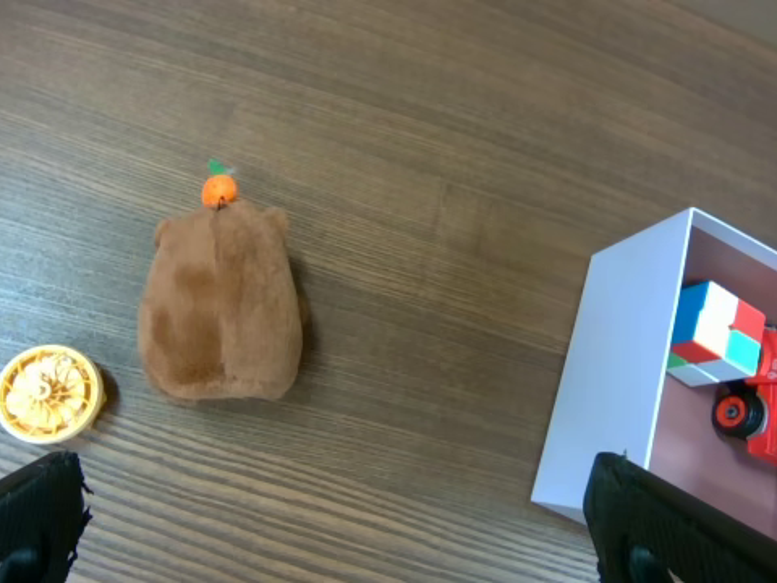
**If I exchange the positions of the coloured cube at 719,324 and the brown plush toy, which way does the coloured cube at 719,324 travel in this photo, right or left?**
left

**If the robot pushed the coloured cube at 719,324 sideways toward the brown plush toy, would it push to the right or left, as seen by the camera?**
left

